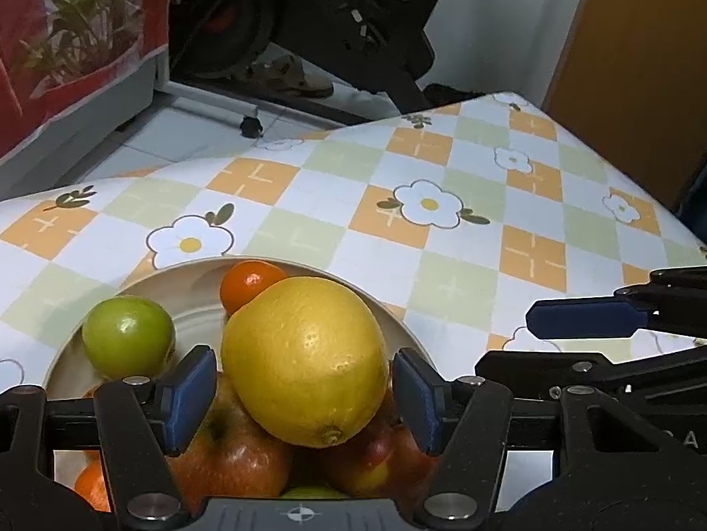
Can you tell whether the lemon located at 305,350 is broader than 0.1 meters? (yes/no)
No.

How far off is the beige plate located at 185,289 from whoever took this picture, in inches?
10.9 inches.

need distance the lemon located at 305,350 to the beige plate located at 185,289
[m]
0.157 meters.

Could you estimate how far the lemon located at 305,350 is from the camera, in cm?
13.5 centimeters.

